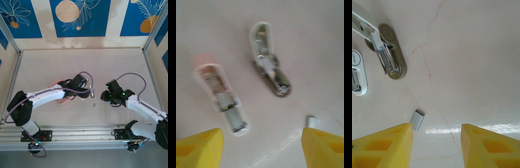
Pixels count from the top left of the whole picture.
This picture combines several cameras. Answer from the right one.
what in-plane offset gets the end effector aligned with the stapler at (386, 49) in the wrist cam view
(a) right 6 centimetres, down 2 centimetres
(b) left 6 centimetres, up 2 centimetres
(c) right 6 centimetres, up 2 centimetres
(d) left 6 centimetres, down 2 centimetres
(b) left 6 centimetres, up 2 centimetres
Is the staples at (417, 121) less than 5 centimetres away from the gripper tips or not?
(a) No
(b) Yes
(a) No
How far is it, along the gripper's heading, from the fingertips to the stapler at (386, 49)?
(a) 6 centimetres
(b) 2 centimetres
(c) 10 centimetres
(d) 4 centimetres
(c) 10 centimetres
